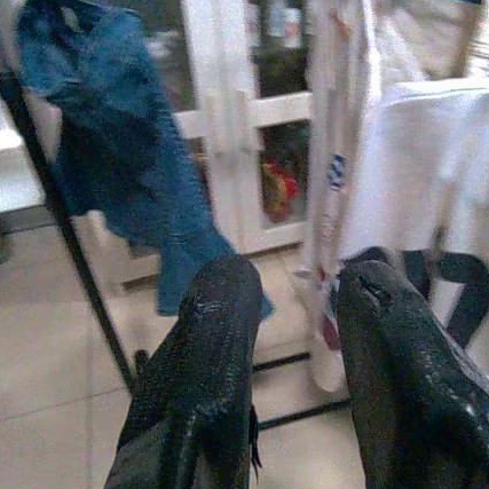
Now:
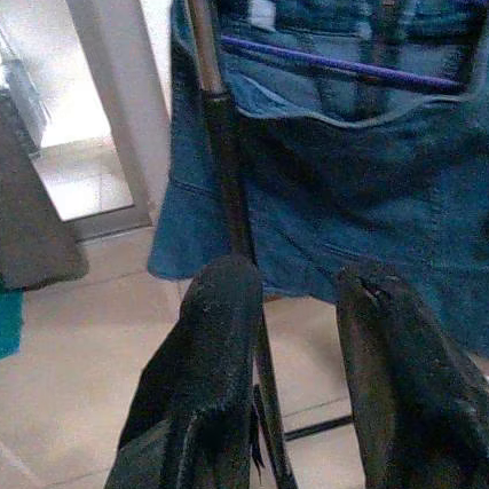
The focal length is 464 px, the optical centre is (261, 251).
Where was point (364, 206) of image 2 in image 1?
[133, 171]
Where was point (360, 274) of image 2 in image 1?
on the gripper
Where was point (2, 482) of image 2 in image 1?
out of view
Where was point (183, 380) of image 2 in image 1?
on the gripper
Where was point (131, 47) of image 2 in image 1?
hidden
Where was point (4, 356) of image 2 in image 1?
out of view
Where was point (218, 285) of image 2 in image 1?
on the gripper
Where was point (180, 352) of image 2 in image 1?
on the gripper
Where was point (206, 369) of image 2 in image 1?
on the gripper
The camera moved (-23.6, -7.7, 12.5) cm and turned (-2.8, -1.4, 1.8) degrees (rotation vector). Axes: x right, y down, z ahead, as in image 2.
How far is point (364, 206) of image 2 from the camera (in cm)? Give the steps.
In image 1: (133, 171)
Lens distortion: small
With the camera's turn undone = (133, 171) rotated by (2.8, 1.4, -1.8) degrees = (141, 152)
Disparity in x = 141 - 364 = -223 px
Pixels from centre = 141 - 261 = -120 px
Depth = (focal length × move right - pixels from centre × move ahead) / disparity = (464 × (-23.6) - (-120) × 12.5) / (-223) = (-10950.4 - (-1500)) / (-223) = -9450.4 / (-223) = 42.4 cm
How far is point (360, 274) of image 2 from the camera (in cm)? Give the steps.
In image 1: it moves with the camera, so can't triangulate
Depth ≈ 8.5 cm
